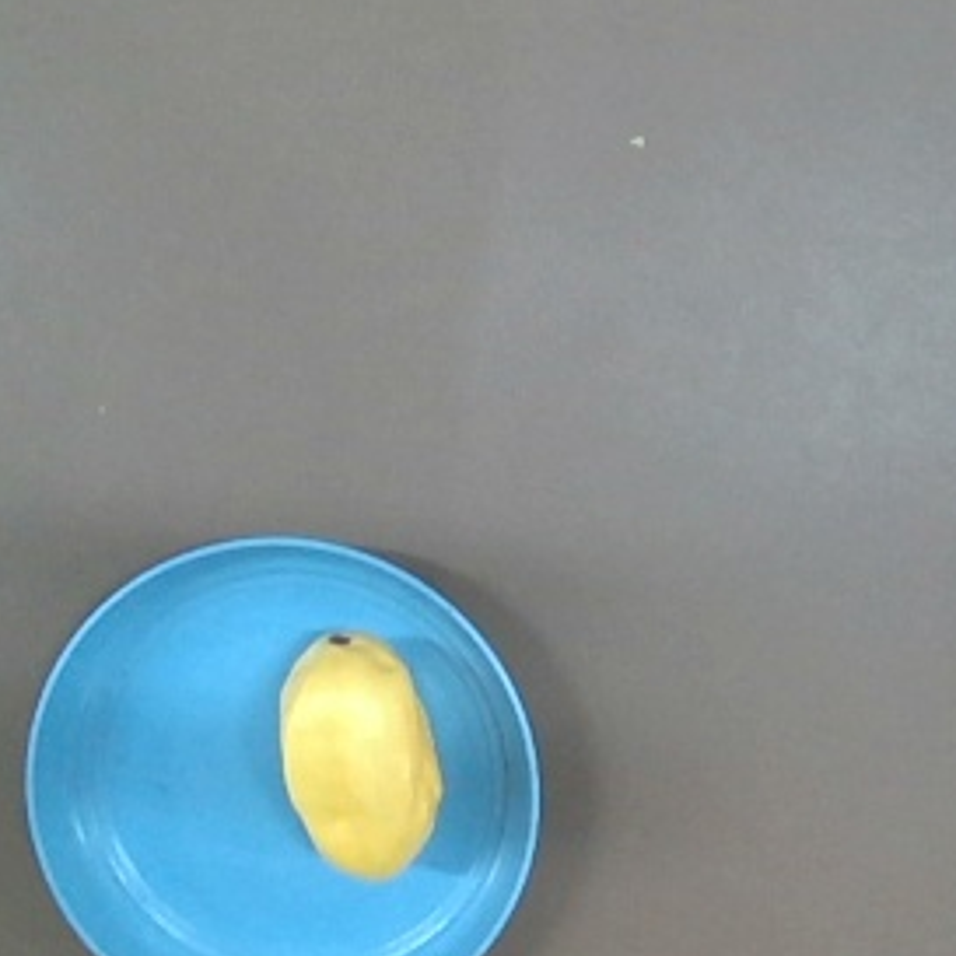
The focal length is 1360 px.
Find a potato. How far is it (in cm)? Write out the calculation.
Position in the image: (355, 754)
Edges: (328, 635), (388, 876)
Size in the image = sqrt((388 - 328)^2 + (876 - 635)^2) = 248 px
True size: about 9.0 cm
Distance = focal length * true size / size in the image = 1360 * 9.0 / 248 = 49.4 cm
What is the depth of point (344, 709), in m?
0.475
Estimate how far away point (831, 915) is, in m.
0.546
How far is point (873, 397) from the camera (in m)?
0.523
